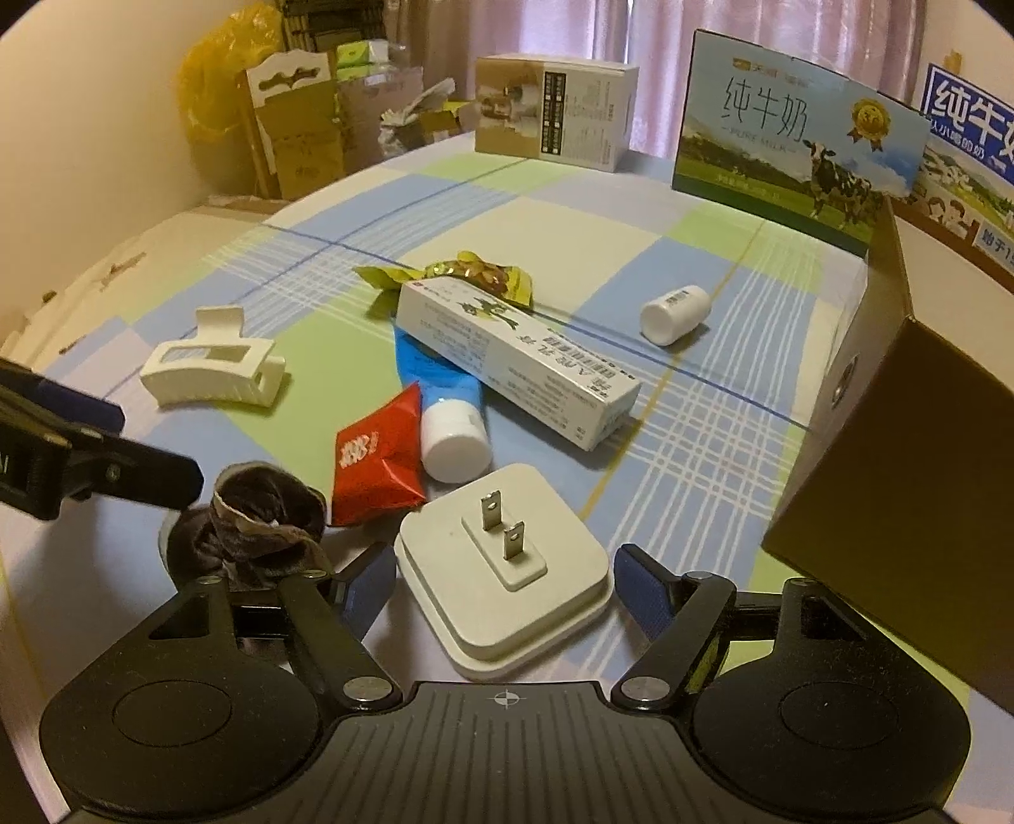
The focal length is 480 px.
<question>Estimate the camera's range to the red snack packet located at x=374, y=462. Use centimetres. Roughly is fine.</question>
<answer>The red snack packet located at x=374, y=462 sits about 17cm away.</answer>
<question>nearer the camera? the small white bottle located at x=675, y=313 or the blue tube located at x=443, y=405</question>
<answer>The blue tube is closer to the camera.</answer>
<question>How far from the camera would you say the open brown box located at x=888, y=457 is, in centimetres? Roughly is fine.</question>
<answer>Depth: 12cm.</answer>
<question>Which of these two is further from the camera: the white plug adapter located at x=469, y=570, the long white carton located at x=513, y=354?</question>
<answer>The farther one is the long white carton.</answer>
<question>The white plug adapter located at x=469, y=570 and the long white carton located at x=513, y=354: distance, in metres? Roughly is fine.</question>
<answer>Estimated: 0.11m.</answer>
